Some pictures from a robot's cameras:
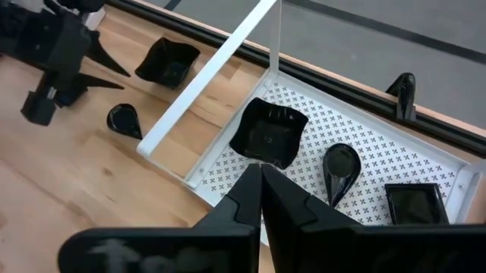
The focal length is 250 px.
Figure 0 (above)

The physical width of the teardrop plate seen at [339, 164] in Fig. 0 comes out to 4.5 cm.
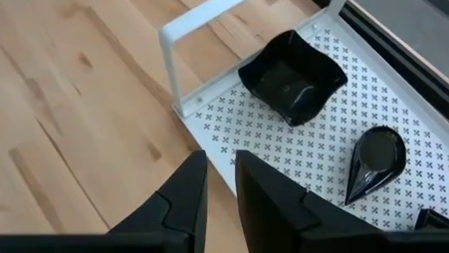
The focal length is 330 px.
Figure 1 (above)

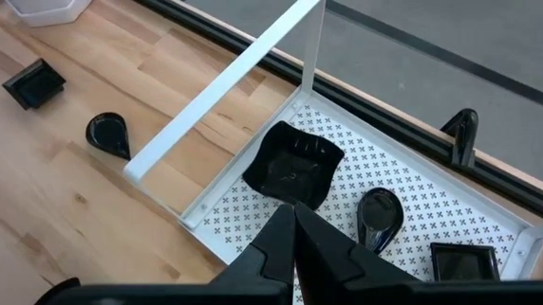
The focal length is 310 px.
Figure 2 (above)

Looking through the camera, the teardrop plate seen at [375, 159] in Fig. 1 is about 32.6 cm away.
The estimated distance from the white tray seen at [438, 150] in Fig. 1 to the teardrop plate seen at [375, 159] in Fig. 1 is 7.9 cm.
